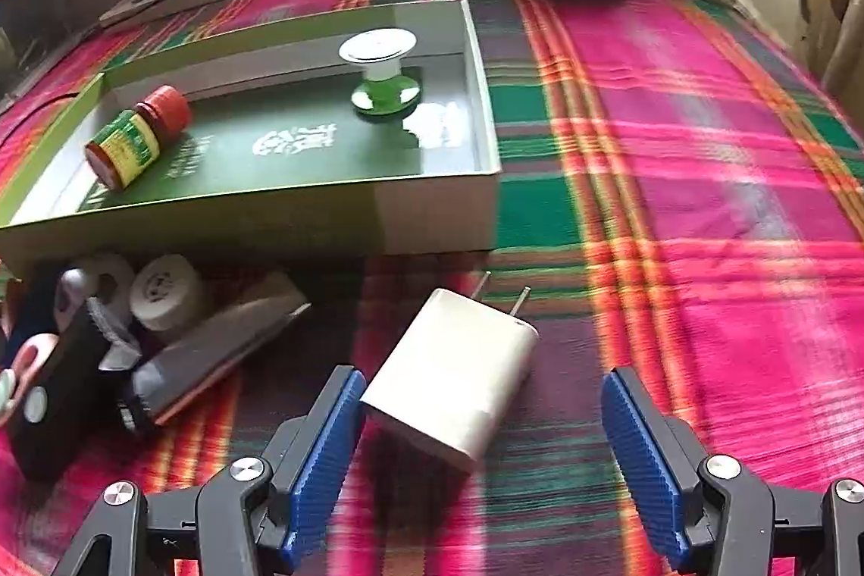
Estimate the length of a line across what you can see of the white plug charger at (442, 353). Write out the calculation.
Physical size ≈ 3.1 cm
Opposite edges: (404, 334), (515, 389)
Size in pixels = sqrt((515 - 404)^2 + (389 - 334)^2) = 124 px
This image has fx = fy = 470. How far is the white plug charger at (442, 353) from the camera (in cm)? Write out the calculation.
Depth = focal length * physical size / size in pixels = 470 * 3.1 / 124 = 11.8 cm
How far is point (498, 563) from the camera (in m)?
0.099
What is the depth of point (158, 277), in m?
0.131
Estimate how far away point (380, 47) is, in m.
0.193
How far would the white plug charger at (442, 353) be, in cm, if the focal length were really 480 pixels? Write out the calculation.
Depth = focal length * physical size / size in pixels = 480 * 3.1 / 124 = 12.0 cm
